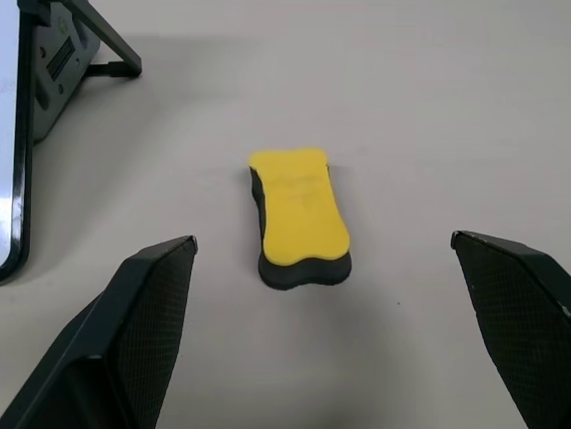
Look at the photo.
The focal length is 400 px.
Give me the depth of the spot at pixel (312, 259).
Relative to the camera, the spot at pixel (312, 259) sits at a depth of 5.6 in.
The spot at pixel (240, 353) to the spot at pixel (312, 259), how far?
The actual distance between the spot at pixel (240, 353) and the spot at pixel (312, 259) is close to 1.6 in.
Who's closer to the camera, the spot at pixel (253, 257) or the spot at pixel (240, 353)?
In the depth comparison of the spot at pixel (253, 257) and the spot at pixel (240, 353), the closer one is the spot at pixel (240, 353).
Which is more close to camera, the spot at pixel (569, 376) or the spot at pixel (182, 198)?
The spot at pixel (569, 376) and the spot at pixel (182, 198) differ in depth, and the closer of them is the spot at pixel (569, 376).
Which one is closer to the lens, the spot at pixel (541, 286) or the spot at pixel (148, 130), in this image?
Comparing the spot at pixel (541, 286) and the spot at pixel (148, 130), the smaller distance from the camera belongs to the spot at pixel (541, 286).
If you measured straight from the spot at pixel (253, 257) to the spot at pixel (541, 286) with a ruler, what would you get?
From the spot at pixel (253, 257) to the spot at pixel (541, 286) it is 4.4 in.
